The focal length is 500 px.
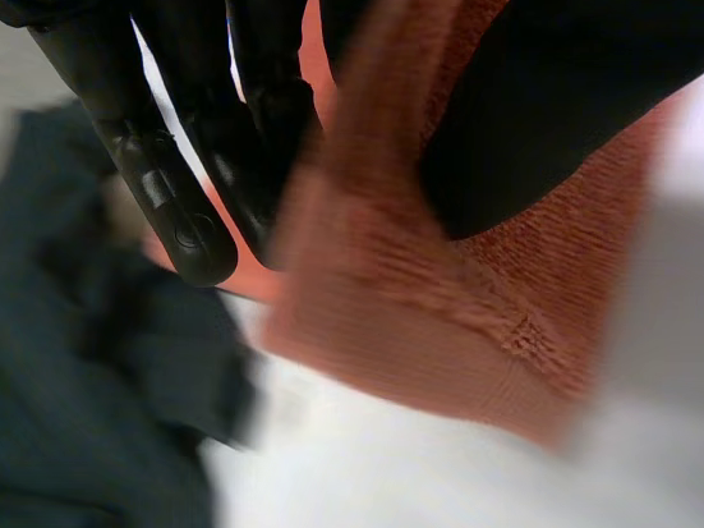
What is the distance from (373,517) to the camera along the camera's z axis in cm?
26.0

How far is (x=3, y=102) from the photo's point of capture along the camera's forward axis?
2.028 ft

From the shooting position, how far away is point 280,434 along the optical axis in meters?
0.296

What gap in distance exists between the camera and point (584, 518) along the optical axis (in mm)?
215

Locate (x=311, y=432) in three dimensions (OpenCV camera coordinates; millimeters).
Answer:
(-24, 97, 286)

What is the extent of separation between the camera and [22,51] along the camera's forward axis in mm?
622

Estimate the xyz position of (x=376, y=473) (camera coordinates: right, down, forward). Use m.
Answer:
(0.013, 0.112, 0.264)

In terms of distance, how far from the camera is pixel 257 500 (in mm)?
294

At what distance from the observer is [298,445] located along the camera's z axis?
288 mm

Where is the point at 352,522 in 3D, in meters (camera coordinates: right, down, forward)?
(0.000, 0.139, 0.265)

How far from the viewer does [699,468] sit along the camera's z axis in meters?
0.200

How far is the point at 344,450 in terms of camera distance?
0.900ft
